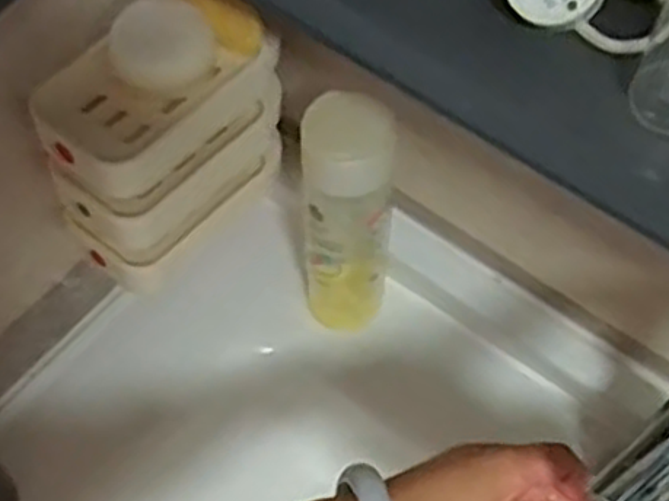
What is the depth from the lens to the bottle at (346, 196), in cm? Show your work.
Edges: (349, 91), (344, 331)
Real span parallel to the image plane ≈ 16.5 cm
Span in the image = √((349 - 344)² + (331 - 91)²) = 240 px
Focal length ≈ 950 px
Depth = focal length × real span / span in the image = 950 × 16.5 / 240 = 65.3 cm
